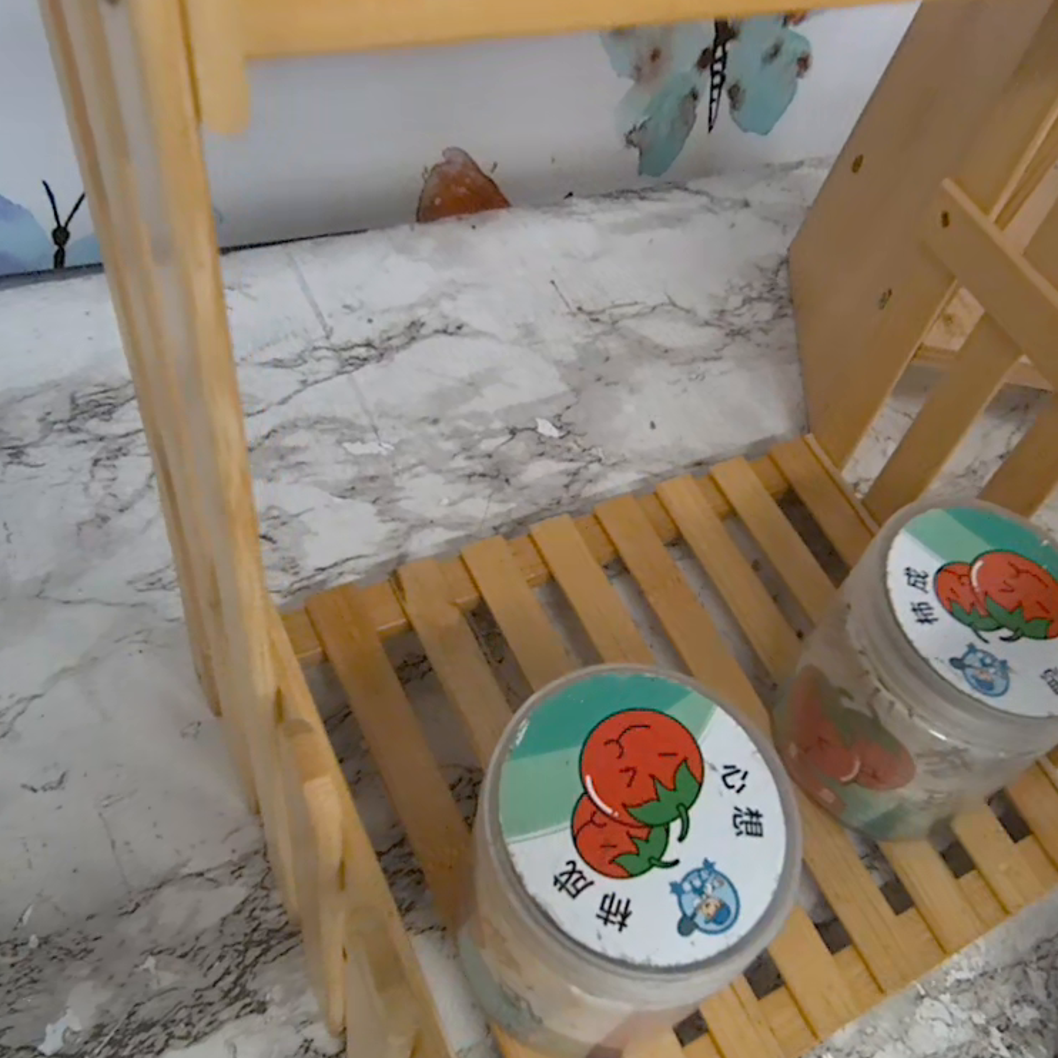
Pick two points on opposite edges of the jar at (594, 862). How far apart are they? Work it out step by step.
Physical span ≈ 8.1 cm
Edge pixels: (473, 844), (799, 893)
Span in pixels = √((799 − 473)² + (893 − 844)²) = 330 px
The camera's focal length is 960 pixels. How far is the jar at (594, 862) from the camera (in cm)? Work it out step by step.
Distance from the camera = focal length × physical span ÷ span in pixels = 960 × 8.1 ÷ 330 = 23.6 cm
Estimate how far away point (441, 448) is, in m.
0.43
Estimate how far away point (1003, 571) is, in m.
0.31
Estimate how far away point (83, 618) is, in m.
0.35
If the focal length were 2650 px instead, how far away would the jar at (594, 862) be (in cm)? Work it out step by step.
Distance from the camera = focal length × physical span ÷ span in pixels = 2650 × 8.1 ÷ 330 = 65.0 cm
